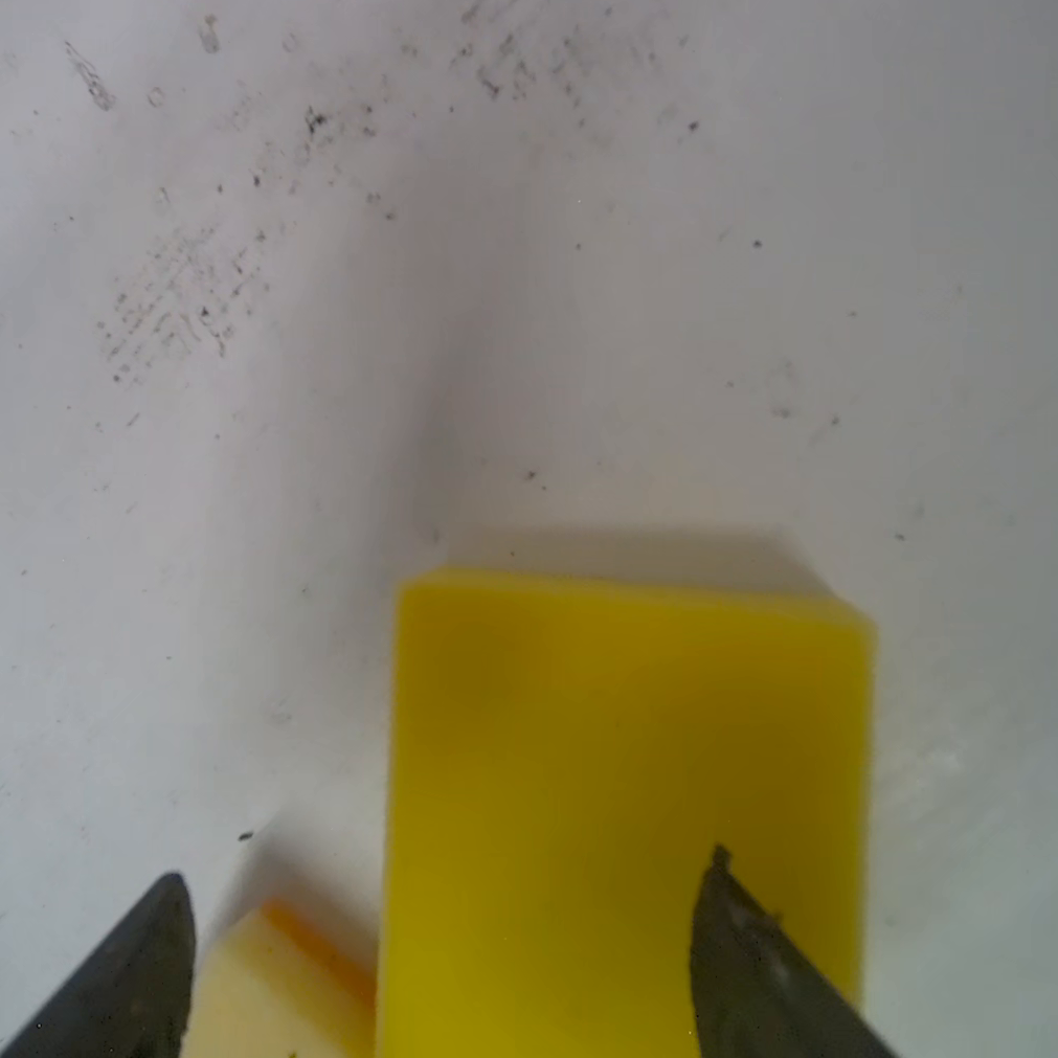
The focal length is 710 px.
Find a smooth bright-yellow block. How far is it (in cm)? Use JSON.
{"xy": [618, 729], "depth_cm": 10.2}
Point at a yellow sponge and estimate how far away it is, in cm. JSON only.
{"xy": [276, 1048], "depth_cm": 12.7}
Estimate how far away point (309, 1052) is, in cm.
12.5
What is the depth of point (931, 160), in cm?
11.1
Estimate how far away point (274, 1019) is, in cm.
12.7
